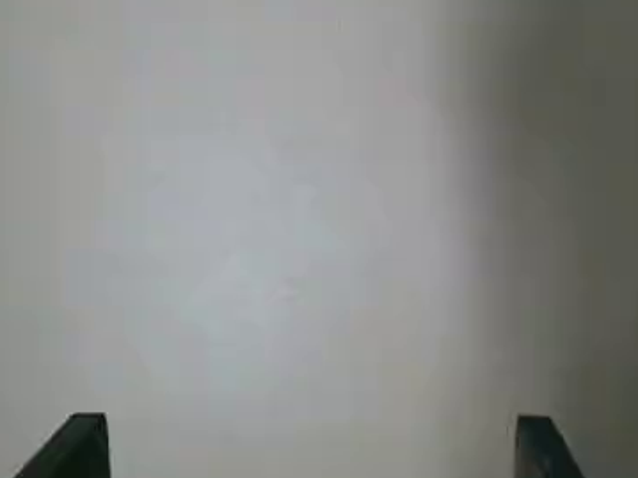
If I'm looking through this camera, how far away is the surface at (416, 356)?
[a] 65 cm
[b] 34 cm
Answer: a
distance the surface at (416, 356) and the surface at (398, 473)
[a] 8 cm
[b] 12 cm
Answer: b
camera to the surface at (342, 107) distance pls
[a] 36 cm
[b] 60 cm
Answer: b
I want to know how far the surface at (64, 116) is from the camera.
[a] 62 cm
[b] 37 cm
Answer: a
